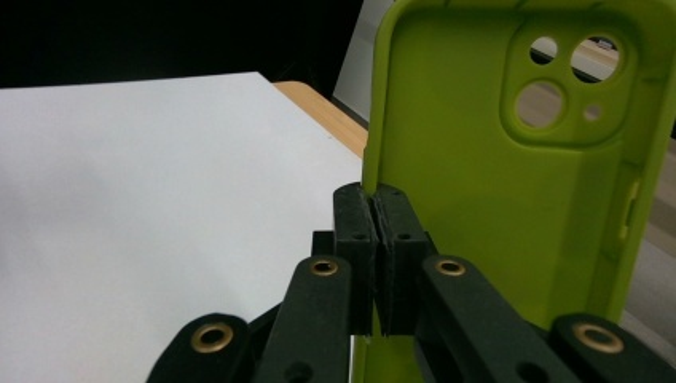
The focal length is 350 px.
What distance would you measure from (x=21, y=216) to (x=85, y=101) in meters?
0.184

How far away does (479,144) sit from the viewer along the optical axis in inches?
4.36

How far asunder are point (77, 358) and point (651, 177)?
0.943ft

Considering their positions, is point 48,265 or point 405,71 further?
point 48,265

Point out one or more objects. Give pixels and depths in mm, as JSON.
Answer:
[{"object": "case", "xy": [510, 184], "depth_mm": 114}]

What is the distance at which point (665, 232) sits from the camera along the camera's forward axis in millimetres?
1063

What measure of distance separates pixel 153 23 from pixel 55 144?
94.8cm

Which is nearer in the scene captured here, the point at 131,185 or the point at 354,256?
the point at 354,256

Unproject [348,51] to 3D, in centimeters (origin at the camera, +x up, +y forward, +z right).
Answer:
(67.8, 169.0, 5.5)

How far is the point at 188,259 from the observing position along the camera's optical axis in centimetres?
27.7

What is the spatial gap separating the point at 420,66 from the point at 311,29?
1470 millimetres

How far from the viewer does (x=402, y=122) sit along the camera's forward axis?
11.2 cm

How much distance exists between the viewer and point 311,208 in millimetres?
361

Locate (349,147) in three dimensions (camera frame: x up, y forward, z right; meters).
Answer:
(0.063, 0.507, 0.019)

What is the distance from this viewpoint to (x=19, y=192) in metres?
0.281

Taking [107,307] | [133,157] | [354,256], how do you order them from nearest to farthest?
[354,256] → [107,307] → [133,157]

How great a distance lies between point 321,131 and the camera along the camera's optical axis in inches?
18.98

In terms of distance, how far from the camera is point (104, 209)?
0.290 m
